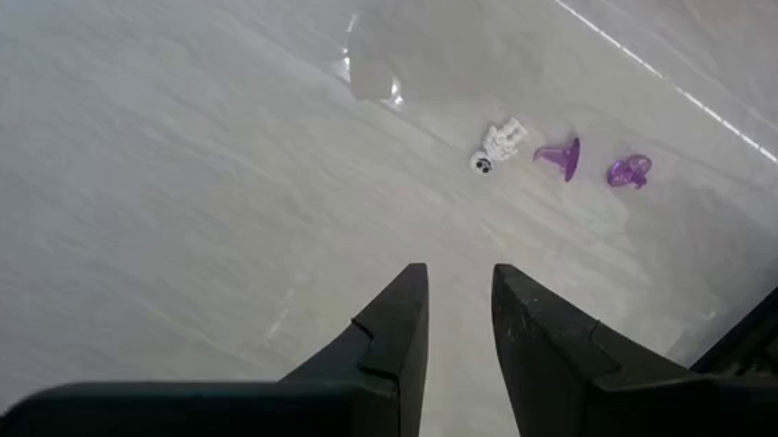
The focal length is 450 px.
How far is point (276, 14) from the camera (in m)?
0.216
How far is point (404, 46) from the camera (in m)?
0.221
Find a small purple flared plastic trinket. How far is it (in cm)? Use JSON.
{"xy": [629, 169], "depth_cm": 24.3}
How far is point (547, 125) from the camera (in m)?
0.234
